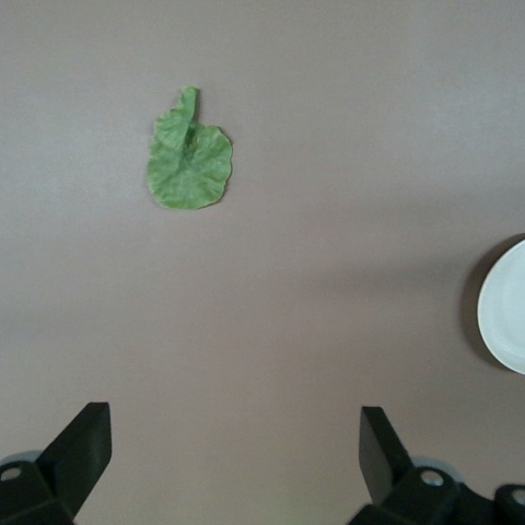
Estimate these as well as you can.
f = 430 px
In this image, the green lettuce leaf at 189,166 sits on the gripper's left.
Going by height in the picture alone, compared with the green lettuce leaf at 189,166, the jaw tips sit lower.
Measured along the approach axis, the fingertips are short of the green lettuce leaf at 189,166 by 379 mm.
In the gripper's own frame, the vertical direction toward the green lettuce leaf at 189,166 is up.
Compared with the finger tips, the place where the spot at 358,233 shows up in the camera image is higher.
